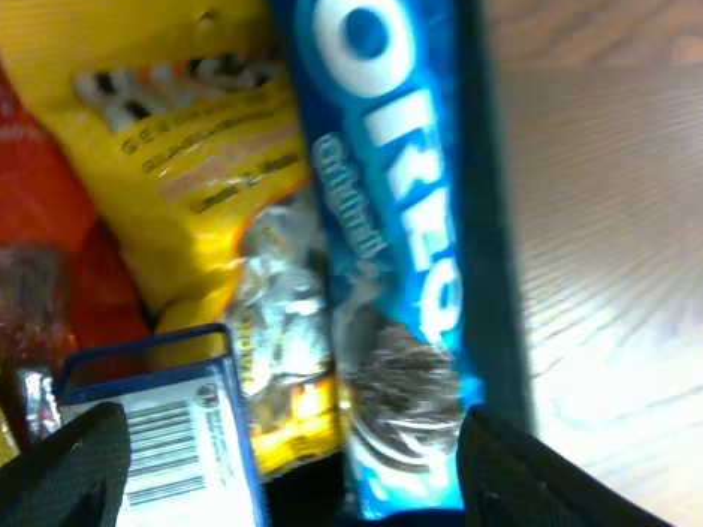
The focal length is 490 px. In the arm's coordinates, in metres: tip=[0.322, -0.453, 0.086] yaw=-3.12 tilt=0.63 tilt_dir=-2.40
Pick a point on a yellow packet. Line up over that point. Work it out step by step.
Yellow packet: pixel (144, 77)
Spot straight below the gripper: (253, 406)
Gap right in the picture ~ -0.016 m
Gap up in the picture ~ 0.078 m
Picture right, in the arm's axes = (cos(yaw), sin(yaw)) = (cos(-3.12), sin(-3.12)) = (-1.000, -0.022)
Picture up, in the arm's axes = (-sin(yaw), cos(yaw)) = (0.022, -1.000)
Move = gap right * picture right + gap up * picture up = -0.016 * (-1.000, -0.022) + 0.078 * (0.022, -1.000) = (0.018, -0.078) m
Goal = tip + move = (0.322, -0.453) + (0.018, -0.078) = (0.340, -0.531) m
Distance to move = sqrt(0.018**2 + (-0.078)**2) = 0.080 m
Lined up already (within 0.02 m)? 0.080 >= 0.02, so no
